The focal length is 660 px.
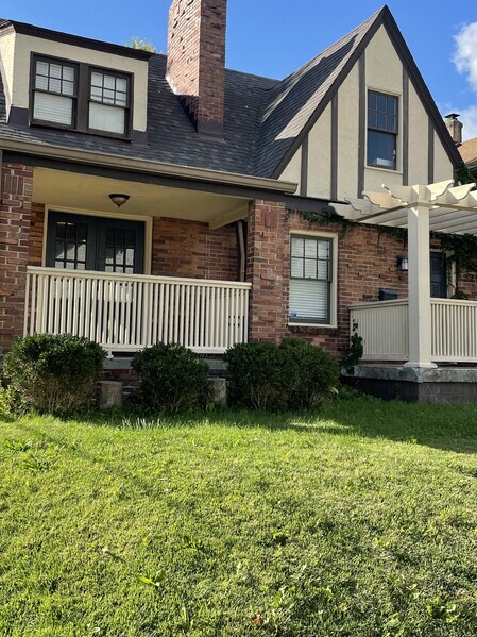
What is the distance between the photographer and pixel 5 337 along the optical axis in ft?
26.8

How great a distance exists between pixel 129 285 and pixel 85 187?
187 centimetres

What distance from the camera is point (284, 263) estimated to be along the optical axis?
403 inches

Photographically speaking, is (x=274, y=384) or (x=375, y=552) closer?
(x=375, y=552)

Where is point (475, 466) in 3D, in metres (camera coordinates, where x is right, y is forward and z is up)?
(2.19, 6.25, -1.36)

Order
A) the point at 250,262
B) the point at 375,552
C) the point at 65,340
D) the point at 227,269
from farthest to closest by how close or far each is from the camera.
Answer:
1. the point at 227,269
2. the point at 250,262
3. the point at 65,340
4. the point at 375,552

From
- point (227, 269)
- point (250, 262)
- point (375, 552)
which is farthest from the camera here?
point (227, 269)

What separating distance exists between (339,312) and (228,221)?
2624 mm

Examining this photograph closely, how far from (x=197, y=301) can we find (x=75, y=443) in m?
3.82

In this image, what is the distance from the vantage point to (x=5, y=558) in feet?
12.9

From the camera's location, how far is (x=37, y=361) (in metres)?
7.37

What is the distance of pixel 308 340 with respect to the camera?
11751mm

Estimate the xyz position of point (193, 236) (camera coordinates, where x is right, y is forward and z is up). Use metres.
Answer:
(-0.83, 12.09, 1.52)

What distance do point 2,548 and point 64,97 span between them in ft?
28.6

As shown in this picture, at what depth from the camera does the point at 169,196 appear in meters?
10.3

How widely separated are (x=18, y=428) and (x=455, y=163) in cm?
1071

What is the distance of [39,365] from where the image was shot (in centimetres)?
732

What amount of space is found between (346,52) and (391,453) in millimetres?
9258

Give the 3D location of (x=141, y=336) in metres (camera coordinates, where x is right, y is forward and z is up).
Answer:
(-1.35, 9.12, -0.25)

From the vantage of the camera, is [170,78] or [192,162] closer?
[192,162]

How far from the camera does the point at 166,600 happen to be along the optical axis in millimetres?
3585

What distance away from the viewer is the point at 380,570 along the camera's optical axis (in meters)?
4.12

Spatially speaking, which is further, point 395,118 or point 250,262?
point 395,118
